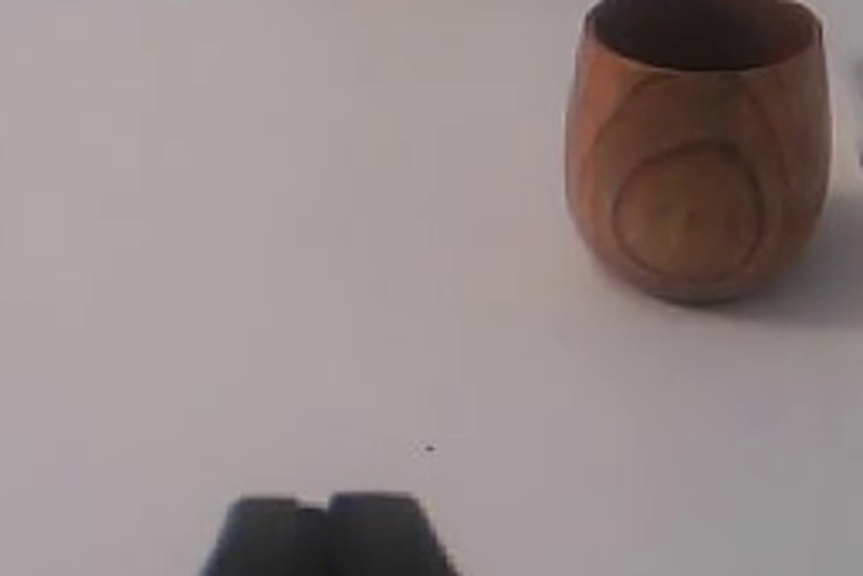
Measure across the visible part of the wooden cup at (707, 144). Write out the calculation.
Real size ≈ 7.3 cm
Opposite edges: (566, 144), (830, 144)
Size in pixels = 830 - 566 = 264 px
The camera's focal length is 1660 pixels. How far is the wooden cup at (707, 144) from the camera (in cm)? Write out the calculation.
Distance from the camera = focal length * real size / size in pixels = 1660 * 7.3 / 264 = 45.9 cm
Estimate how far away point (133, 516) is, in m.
0.408
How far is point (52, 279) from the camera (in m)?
0.510
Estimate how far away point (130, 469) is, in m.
0.424
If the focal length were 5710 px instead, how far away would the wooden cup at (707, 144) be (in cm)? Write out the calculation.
Distance from the camera = focal length * real size / size in pixels = 5710 * 7.3 / 264 = 157.9 cm
